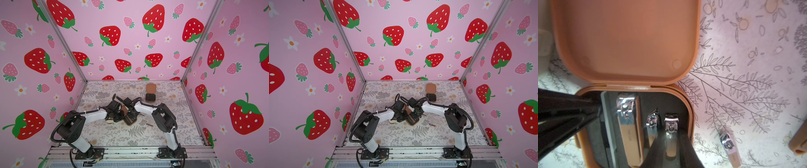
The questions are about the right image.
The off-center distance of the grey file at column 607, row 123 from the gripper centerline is 6.3 centimetres left.
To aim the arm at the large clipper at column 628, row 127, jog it 4.0 centimetres left and 1.5 centimetres up.
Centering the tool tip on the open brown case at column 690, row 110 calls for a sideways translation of 1.7 centimetres right.
